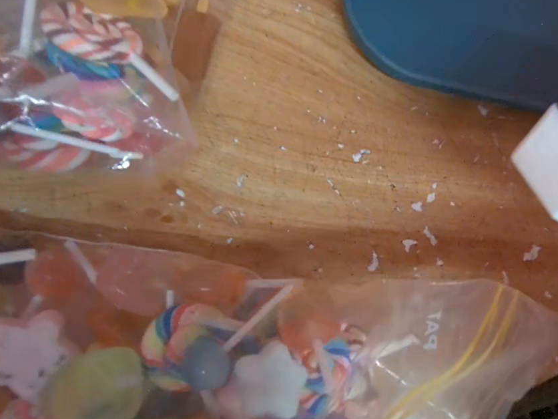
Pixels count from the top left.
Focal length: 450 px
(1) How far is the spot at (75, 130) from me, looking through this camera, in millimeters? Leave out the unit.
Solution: 166
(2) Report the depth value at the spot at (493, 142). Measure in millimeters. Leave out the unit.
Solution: 205
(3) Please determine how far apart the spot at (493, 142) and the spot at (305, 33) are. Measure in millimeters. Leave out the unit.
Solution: 99
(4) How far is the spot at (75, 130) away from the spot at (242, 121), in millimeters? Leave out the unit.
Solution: 57
